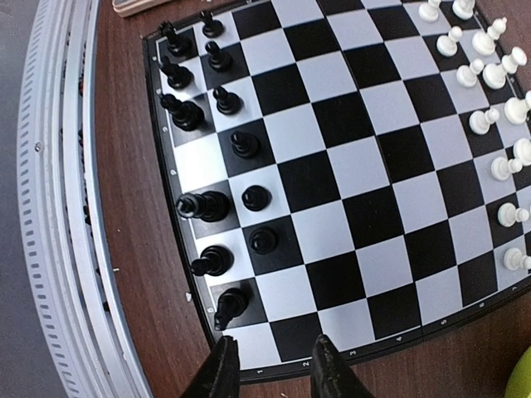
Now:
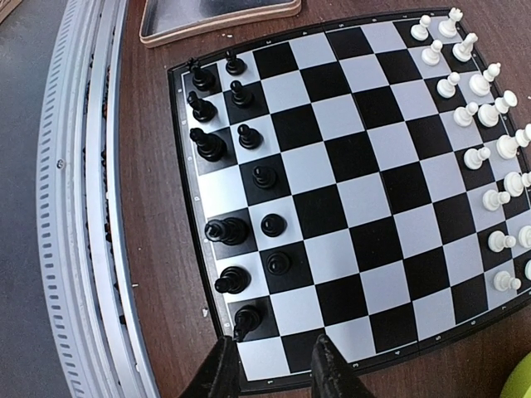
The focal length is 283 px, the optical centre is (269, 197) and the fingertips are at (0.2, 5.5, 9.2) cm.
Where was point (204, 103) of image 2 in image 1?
[179, 68]
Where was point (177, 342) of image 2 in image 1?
[162, 328]
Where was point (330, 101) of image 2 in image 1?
[317, 59]
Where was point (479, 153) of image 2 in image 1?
[487, 116]
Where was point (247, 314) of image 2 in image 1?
[230, 299]
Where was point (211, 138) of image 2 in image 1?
[187, 105]
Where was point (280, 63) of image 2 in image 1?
[261, 22]
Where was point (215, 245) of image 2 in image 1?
[194, 223]
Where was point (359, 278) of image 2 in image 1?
[355, 256]
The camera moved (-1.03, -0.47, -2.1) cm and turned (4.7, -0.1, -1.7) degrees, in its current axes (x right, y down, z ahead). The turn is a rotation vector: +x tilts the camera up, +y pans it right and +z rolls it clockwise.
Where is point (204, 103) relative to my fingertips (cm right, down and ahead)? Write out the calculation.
Same point in image 1: (179, 68)
Lens distortion: too large to triangulate
Depth: about 19.7 cm
Right of the camera: about -4.8 cm
Down from the camera: about -6.9 cm
From the fingertips = (right, down, depth) - fingertips = (-4.8, -6.9, 19.7) - (0.2, 5.5, 9.2) = (-5.0, -12.4, 10.5) cm
Is that point where the fingertips would close? no
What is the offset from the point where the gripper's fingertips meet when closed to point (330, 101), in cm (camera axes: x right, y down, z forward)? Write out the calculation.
Same point in image 1: (317, 59)
Lens distortion: too large to triangulate
Depth: about 19.8 cm
Right of the camera: about 4.5 cm
Down from the camera: about -7.1 cm
From the fingertips = (right, down, depth) - fingertips = (4.5, -7.1, 19.8) - (0.2, 5.5, 9.2) = (4.3, -12.6, 10.6) cm
Is that point where the fingertips would close? no
